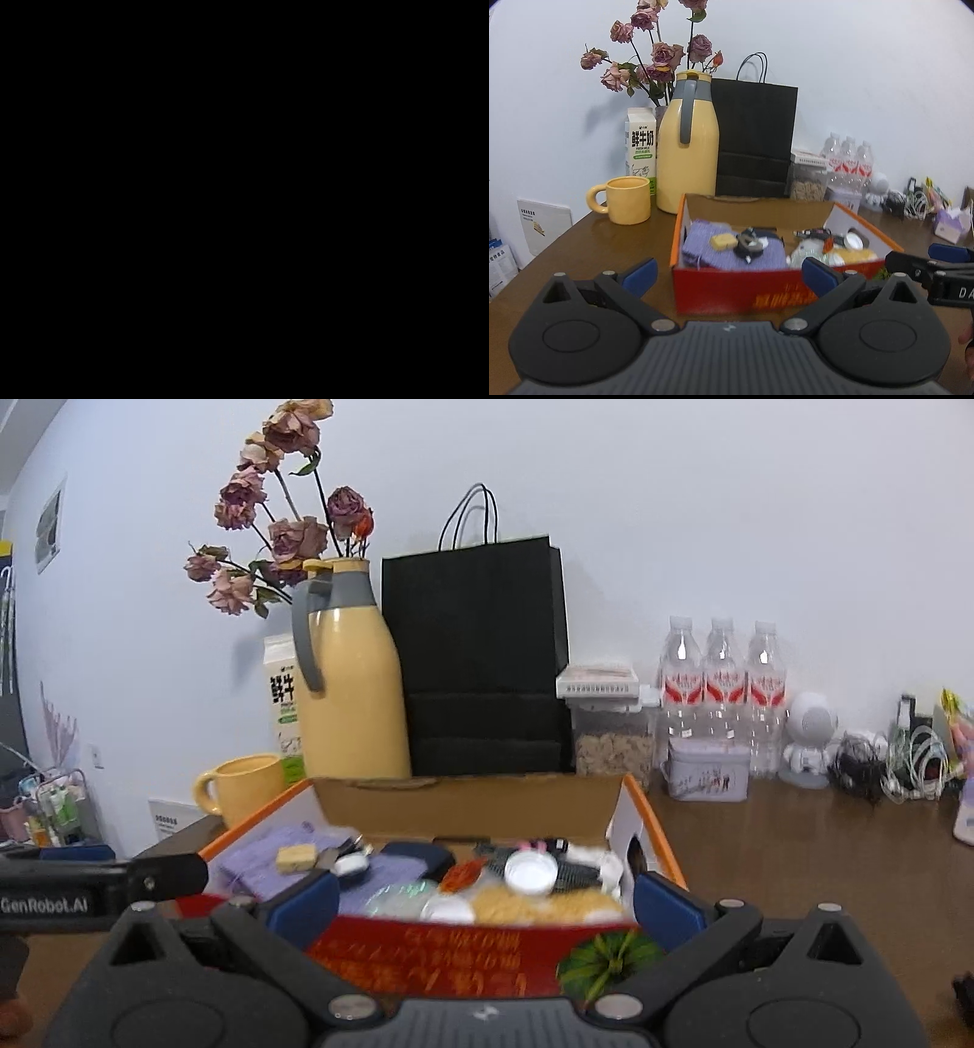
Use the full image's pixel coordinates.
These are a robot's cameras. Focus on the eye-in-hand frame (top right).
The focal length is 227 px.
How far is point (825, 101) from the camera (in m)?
0.63
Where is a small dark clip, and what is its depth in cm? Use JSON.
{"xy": [748, 244], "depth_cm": 30.2}
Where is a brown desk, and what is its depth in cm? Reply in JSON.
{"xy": [589, 252], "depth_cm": 31.4}
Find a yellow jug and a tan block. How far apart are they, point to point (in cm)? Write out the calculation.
Yellow jug: at (688, 152), depth ≈ 44.4 cm
Tan block: at (723, 242), depth ≈ 29.2 cm
Gap in the image plane ≈ 17.1 cm
Depth gap = 44.4 − 29.2 = 15.2 cm
Total distance = √(gap in the image plane² + depth gap²) = √(17.1² + 15.2²) = 22.9 cm
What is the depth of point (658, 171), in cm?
48.4
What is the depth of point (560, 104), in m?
0.64
